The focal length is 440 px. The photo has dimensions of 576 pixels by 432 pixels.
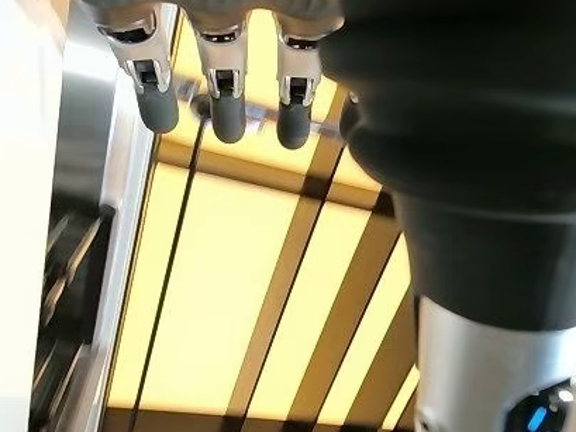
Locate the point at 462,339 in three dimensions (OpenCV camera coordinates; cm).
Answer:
(2.8, 2.0, 7.3)

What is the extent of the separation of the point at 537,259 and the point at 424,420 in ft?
0.129

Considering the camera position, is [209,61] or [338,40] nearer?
[338,40]

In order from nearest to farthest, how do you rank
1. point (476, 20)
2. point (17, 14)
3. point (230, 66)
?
point (476, 20), point (17, 14), point (230, 66)

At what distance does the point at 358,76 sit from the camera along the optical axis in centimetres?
6.5

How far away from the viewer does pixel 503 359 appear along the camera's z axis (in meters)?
0.070

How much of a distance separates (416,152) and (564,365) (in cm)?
4.0

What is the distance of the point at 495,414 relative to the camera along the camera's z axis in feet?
0.241

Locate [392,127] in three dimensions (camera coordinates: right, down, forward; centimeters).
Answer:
(1.5, -1.3, 6.6)

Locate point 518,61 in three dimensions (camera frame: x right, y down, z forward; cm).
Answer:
(2.6, -1.8, 5.3)

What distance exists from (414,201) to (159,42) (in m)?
0.099

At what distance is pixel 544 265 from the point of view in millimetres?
63

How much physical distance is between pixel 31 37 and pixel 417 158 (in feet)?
0.408

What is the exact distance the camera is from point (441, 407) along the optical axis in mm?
79

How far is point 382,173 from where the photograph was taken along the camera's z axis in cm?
6.8

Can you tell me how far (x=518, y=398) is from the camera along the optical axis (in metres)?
0.071

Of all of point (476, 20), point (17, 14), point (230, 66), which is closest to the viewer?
point (476, 20)

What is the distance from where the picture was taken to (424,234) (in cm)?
7.1

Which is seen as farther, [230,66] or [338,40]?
[230,66]

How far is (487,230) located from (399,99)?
22mm

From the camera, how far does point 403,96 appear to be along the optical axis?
0.062 m

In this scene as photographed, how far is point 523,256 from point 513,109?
21mm

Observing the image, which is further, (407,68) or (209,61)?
(209,61)
